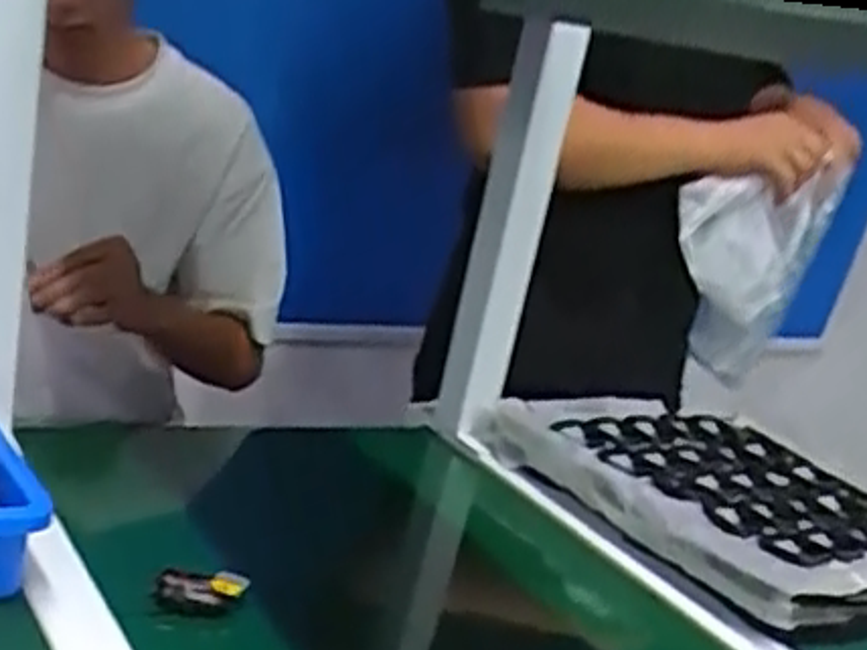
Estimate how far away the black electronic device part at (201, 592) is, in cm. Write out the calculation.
Opposite edges: (153, 591), (245, 595)
Real size ≈ 5.6 cm
Apparent size = sqrt((245 - 153)^2 + (595 - 591)^2) = 92 px
Focal length ≈ 1140 px
Distance from the camera = focal length * real size / apparent size = 1140 * 5.6 / 92 = 69.4 cm
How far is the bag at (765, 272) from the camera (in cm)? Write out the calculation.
Opposite edges: (731, 177), (731, 386)
Real size ≈ 21.5 cm
Apparent size = 386 - 177 = 209 px
Distance from the camera = focal length * real size / apparent size = 1140 * 21.5 / 209 = 117.3 cm
